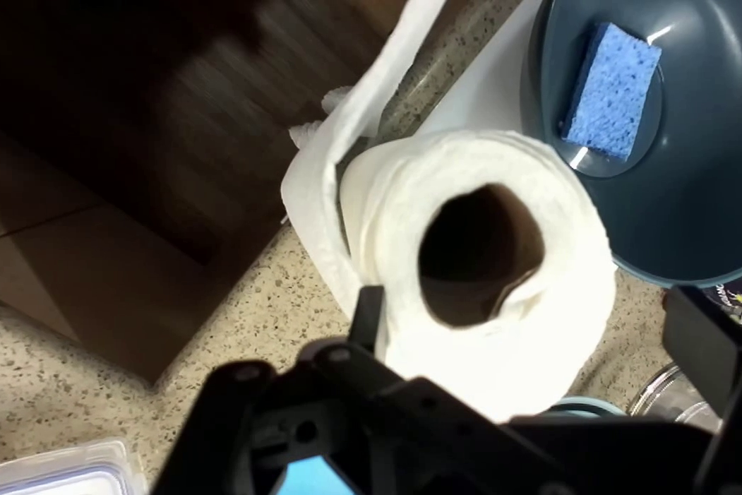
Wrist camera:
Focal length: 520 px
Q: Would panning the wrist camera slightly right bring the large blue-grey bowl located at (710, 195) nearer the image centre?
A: yes
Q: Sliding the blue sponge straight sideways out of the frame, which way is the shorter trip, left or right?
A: right
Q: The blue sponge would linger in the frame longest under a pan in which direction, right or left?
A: right
